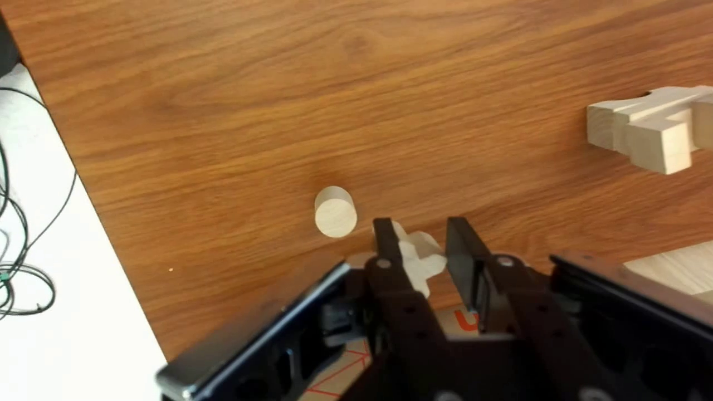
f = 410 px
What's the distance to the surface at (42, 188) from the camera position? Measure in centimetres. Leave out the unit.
92.8
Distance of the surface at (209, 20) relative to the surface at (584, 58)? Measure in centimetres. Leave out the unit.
25.3
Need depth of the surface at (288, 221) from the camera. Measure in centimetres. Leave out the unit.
30.2
